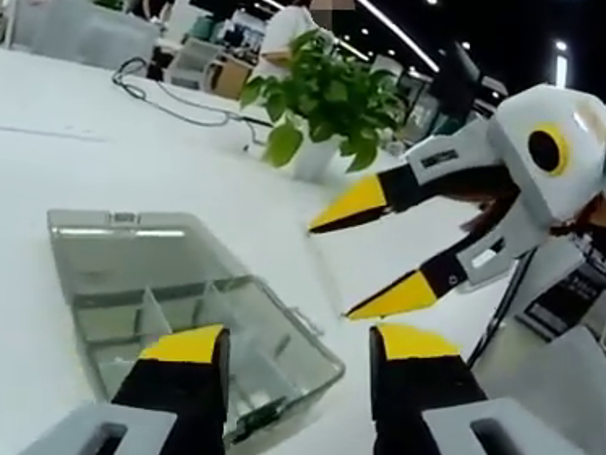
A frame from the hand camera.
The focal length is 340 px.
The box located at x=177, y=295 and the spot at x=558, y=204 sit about 25.9 centimeters from each other.
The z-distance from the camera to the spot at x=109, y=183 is 38.2 centimeters.
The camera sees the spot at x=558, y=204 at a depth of 14.7 centimeters.
